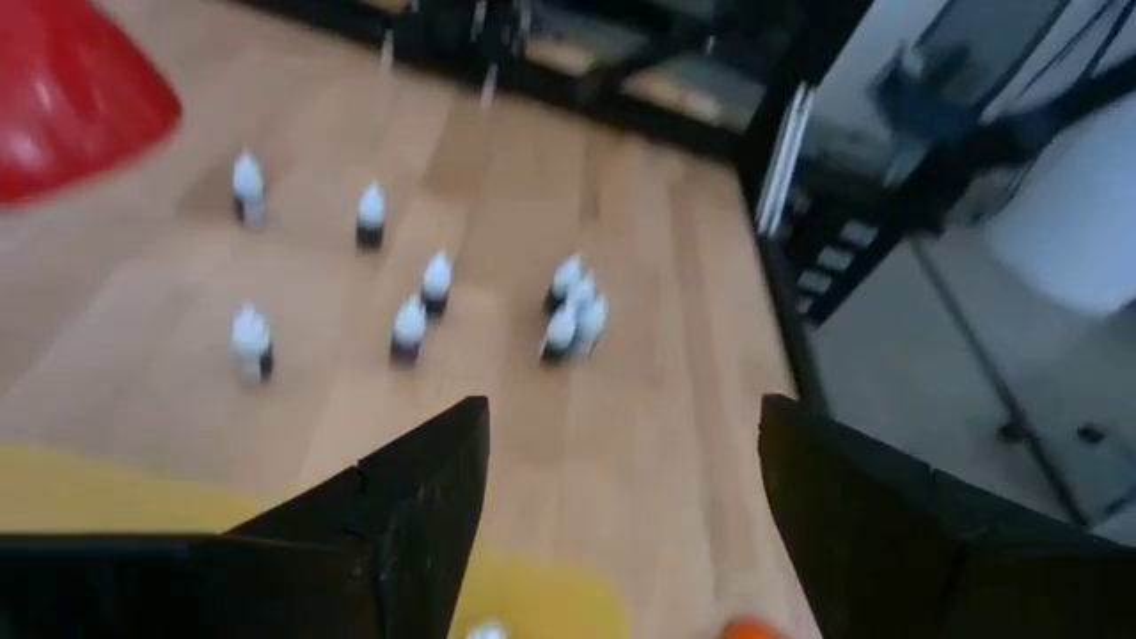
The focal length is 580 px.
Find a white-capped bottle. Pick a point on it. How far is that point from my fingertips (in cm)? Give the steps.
Where the fingertips would meet: at (626, 426), depth ≈ 11.0 cm
White-capped bottle: at (373, 203), depth ≈ 39.0 cm
Ahead = object depth - fingertip depth = 39.0 - 11.0 = 28.0 cm
Right of the fingertips ≈ -14.6 cm
Down from the fingertips ≈ -10.2 cm
Distance = √(ahead² + right² + down²) = √(28.0² + (-14.6)² + (-10.2)²) = 33.2 cm
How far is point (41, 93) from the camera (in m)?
0.16
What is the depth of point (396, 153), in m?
0.50
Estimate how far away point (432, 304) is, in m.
0.38
